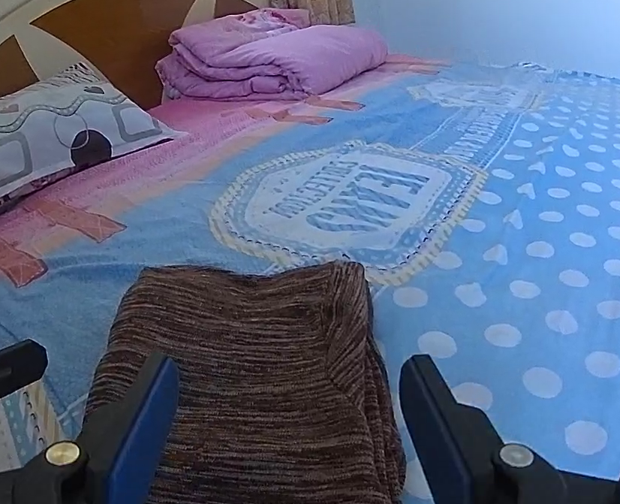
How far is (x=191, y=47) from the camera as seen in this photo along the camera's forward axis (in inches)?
43.57

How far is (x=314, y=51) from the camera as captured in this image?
3.521 feet

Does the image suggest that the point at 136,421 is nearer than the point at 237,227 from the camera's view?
Yes

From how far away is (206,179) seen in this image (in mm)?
656

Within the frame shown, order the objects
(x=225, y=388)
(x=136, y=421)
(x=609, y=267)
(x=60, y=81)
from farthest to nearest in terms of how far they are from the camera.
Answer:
1. (x=60, y=81)
2. (x=609, y=267)
3. (x=225, y=388)
4. (x=136, y=421)

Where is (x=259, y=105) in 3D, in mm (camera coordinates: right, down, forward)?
(-111, -325, 985)

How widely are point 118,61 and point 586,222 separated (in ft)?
3.682

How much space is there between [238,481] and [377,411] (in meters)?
0.094

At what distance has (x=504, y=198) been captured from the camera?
52.7cm

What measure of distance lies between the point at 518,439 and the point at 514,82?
3.394ft

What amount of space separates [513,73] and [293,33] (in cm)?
63.0

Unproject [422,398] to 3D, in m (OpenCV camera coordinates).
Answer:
(0.025, 0.032, 0.097)

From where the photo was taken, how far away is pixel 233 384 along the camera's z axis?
28.8cm

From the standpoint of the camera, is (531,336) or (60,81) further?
(60,81)

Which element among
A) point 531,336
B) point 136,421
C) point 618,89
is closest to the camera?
point 136,421

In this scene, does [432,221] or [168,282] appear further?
[432,221]

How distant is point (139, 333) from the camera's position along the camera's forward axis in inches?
11.70

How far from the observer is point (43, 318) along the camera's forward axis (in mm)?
393

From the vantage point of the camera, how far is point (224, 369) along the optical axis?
0.295 metres

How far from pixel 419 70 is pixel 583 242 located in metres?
0.939

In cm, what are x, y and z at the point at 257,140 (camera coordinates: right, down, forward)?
(-9.1, -19.5, 78.5)

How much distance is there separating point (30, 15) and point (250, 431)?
1.070 m

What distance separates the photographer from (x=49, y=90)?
2.394ft
